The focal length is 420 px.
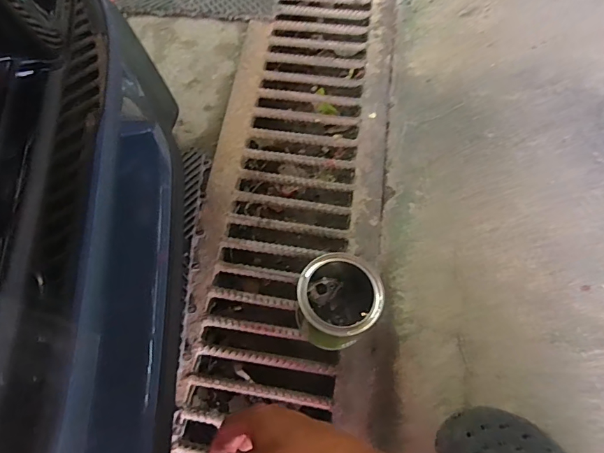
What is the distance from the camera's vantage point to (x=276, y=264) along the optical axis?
0.808m

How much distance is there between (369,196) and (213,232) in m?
0.283

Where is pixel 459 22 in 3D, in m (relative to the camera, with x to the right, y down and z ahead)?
(0.329, -0.430, 0.915)

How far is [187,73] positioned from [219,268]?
462 millimetres

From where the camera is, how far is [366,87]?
86.3 centimetres

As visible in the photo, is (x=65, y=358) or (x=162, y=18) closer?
(x=65, y=358)

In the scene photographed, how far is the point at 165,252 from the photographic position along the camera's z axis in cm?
45.7

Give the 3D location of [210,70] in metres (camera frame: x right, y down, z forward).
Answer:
(-0.199, -0.335, 0.884)

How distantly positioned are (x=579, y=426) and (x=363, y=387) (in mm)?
274

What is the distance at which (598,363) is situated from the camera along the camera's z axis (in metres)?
0.602

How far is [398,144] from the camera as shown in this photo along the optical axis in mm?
809

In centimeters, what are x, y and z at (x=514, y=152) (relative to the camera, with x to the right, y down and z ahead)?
(36.4, -12.7, 75.7)

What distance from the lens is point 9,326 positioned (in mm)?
178

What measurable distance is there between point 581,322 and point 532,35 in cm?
56.4

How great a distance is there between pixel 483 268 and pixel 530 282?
6.6 centimetres

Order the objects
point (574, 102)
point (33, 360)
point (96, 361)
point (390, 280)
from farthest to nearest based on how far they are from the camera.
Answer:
point (574, 102) → point (390, 280) → point (96, 361) → point (33, 360)

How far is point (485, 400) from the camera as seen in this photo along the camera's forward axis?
1.962ft

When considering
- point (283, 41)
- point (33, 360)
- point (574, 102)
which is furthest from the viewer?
point (283, 41)

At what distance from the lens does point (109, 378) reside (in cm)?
31.0

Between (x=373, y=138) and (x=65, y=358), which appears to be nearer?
(x=65, y=358)

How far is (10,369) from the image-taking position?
17.4 centimetres

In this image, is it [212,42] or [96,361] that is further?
[212,42]

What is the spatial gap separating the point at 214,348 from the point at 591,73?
829 mm
